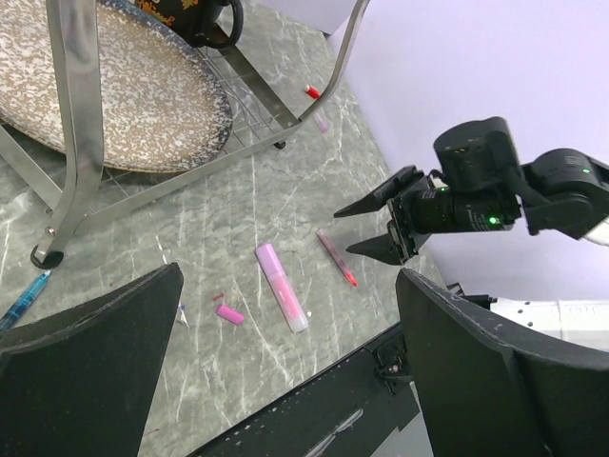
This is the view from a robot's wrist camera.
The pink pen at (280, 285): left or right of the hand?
Left, judging by the image.
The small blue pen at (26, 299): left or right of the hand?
Left, judging by the image.
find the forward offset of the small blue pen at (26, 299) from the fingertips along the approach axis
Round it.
Close to 6 cm.
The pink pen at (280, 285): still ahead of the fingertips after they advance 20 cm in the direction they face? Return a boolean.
false
